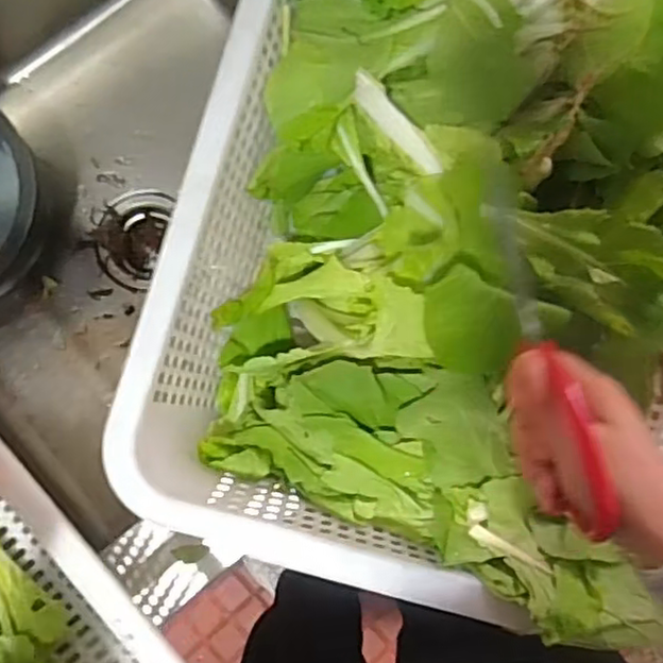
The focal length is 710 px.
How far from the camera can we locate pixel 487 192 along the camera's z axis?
17.56 inches

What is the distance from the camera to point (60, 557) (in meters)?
0.435

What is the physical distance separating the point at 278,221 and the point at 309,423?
0.568 feet

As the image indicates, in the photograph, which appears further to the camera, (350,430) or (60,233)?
(60,233)

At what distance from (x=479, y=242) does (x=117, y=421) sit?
247 mm

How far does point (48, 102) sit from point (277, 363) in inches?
21.02

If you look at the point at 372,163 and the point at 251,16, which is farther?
the point at 372,163

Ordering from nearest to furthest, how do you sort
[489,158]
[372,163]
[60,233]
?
[489,158]
[372,163]
[60,233]

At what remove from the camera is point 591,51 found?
0.450 m

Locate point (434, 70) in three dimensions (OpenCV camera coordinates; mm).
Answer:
(72, -179, 492)

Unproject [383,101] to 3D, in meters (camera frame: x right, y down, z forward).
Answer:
(0.035, -0.147, 0.461)

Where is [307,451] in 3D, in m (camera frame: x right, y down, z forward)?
(-0.015, 0.081, 0.483)

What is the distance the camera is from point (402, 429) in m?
0.460

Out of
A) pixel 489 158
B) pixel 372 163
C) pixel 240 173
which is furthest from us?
pixel 372 163

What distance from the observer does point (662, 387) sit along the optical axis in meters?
0.498

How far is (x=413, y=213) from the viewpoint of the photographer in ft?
1.544

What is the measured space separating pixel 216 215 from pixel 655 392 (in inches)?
13.12

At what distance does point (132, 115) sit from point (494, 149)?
0.551 meters

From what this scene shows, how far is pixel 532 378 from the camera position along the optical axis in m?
0.318

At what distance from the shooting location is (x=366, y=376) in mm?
467

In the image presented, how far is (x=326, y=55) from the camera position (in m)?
0.483

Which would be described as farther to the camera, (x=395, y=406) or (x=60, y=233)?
(x=60, y=233)

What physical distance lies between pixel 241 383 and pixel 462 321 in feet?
0.649
